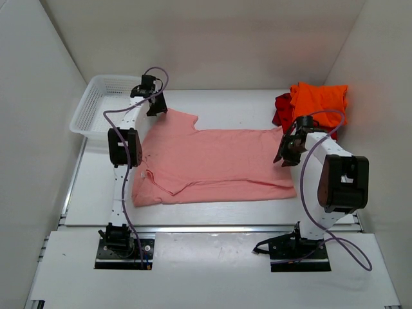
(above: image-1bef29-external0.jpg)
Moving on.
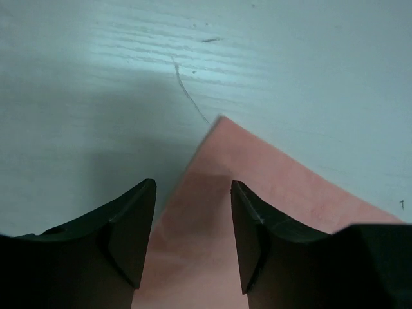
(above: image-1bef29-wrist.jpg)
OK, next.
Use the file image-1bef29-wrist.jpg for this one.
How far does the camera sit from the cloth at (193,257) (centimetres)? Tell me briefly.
The cloth at (193,257) sits about 18.0 cm away.
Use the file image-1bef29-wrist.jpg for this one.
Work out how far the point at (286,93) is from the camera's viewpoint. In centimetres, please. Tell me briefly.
The point at (286,93) sits about 16.0 cm away.
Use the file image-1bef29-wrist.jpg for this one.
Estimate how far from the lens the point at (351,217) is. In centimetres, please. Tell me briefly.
Approximately 19.2 cm.
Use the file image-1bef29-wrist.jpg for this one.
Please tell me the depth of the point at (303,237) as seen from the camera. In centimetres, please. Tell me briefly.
That's 6.7 cm.
